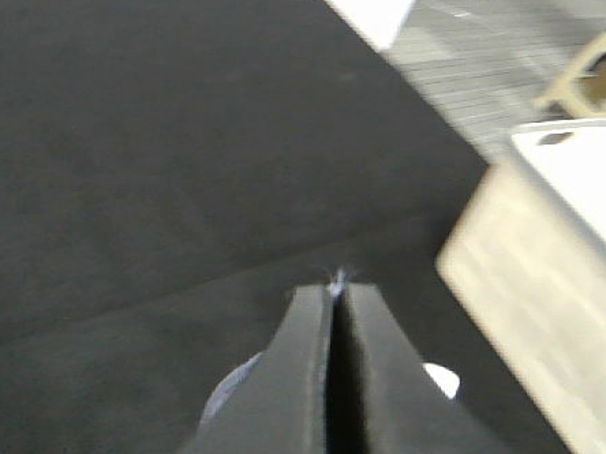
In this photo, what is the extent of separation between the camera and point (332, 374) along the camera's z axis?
0.11m

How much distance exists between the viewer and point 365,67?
3.679 ft

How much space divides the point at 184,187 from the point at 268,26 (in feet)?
1.42

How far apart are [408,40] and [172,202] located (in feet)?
8.54

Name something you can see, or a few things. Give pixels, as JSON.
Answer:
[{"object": "towel", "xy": [231, 386]}]

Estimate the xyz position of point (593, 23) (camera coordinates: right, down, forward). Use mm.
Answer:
(1856, -1298, 4160)

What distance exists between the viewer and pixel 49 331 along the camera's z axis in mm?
607

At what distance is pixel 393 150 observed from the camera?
3.228 ft

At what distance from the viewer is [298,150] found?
2.955 feet

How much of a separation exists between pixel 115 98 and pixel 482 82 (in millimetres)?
2533

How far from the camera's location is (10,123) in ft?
2.46

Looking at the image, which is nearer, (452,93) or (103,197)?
(103,197)

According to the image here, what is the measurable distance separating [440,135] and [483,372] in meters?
0.43

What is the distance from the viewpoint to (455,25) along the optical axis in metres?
3.42

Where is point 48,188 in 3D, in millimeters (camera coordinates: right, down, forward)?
(-261, -40, 709)

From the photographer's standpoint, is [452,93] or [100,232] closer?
[100,232]

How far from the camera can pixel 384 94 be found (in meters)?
1.08
